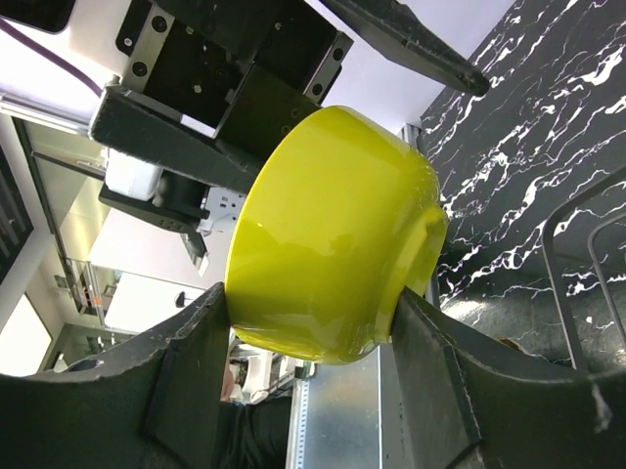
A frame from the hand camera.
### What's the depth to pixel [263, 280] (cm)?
Close to 12.4 cm.

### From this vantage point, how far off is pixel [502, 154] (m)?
I'd say 0.496 m.

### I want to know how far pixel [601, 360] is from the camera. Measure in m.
Roughly 0.317 m from the viewpoint.

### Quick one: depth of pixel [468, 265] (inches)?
I'd estimate 19.9 in.

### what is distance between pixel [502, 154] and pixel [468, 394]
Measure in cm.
My estimate is 49.9 cm.

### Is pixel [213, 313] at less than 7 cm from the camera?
no

